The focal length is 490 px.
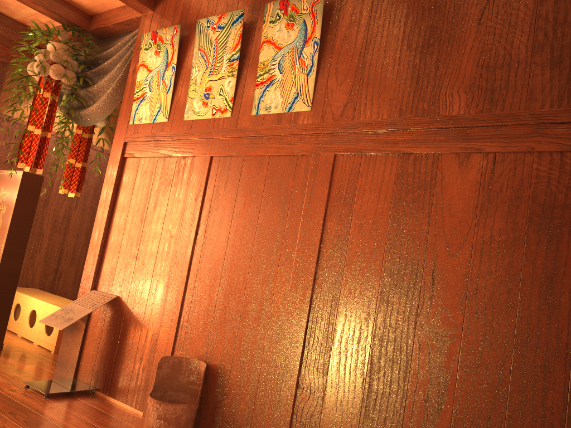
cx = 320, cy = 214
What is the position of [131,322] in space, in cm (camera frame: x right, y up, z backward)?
(-106, -61, -278)

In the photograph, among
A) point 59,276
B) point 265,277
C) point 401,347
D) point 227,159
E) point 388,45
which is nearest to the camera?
point 401,347

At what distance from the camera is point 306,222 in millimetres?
2231

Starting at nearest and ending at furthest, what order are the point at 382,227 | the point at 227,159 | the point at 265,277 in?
the point at 382,227
the point at 265,277
the point at 227,159

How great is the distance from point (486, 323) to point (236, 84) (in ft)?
5.80

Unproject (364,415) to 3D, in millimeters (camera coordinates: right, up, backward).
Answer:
(173, -777, -1899)

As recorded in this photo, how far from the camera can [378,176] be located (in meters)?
2.08

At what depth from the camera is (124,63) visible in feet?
11.3

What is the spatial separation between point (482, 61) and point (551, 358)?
111 cm

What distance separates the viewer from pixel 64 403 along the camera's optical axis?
2.57 metres

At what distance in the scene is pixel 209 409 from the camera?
234 cm

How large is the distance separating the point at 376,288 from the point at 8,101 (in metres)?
4.52

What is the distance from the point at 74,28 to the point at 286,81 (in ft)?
7.09

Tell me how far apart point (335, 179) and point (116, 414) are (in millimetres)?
1654

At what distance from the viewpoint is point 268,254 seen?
2.33 meters

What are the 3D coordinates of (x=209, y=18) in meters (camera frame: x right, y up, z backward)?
(-0.63, 1.12, -2.83)

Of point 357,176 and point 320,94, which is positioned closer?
point 357,176

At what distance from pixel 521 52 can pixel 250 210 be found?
4.56 ft

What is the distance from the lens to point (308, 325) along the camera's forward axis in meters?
2.13

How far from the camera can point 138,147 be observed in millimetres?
3070

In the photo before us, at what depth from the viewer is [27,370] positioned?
3.07m

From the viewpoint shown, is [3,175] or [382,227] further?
[3,175]

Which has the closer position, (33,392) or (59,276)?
(33,392)
